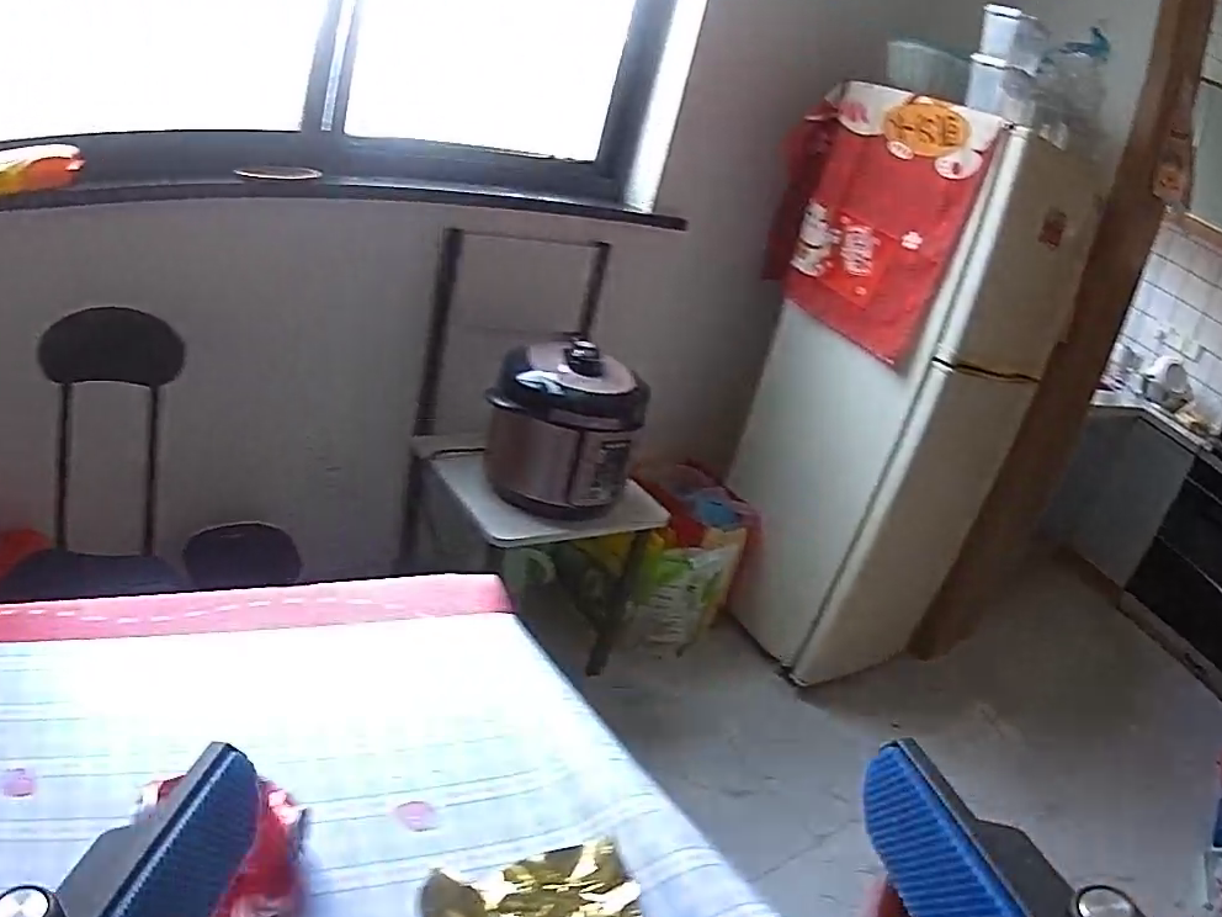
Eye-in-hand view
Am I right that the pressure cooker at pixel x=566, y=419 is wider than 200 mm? Yes.
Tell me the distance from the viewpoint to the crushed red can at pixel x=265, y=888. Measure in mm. 344 mm.
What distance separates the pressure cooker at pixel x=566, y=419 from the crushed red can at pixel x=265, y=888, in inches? 38.4 in.
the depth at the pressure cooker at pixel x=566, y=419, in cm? 122.8 cm.
